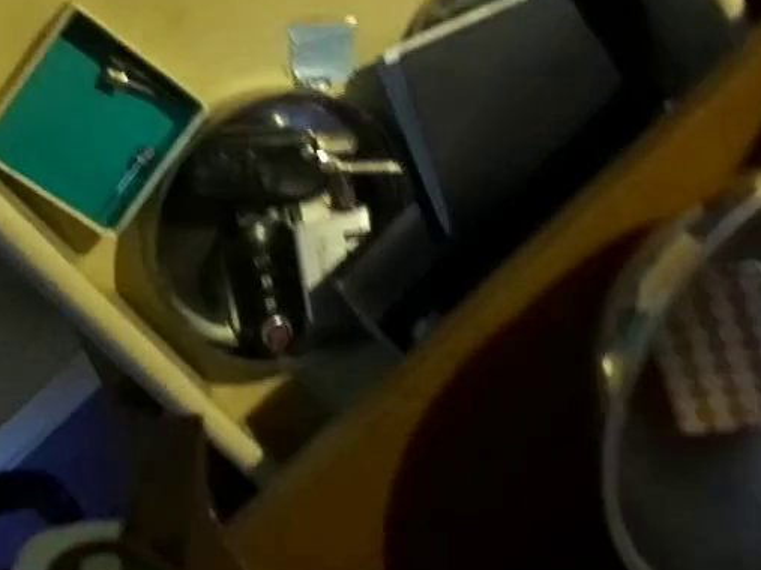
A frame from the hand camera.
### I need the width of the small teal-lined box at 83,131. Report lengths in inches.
2.8

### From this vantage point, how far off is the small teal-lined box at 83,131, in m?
0.459

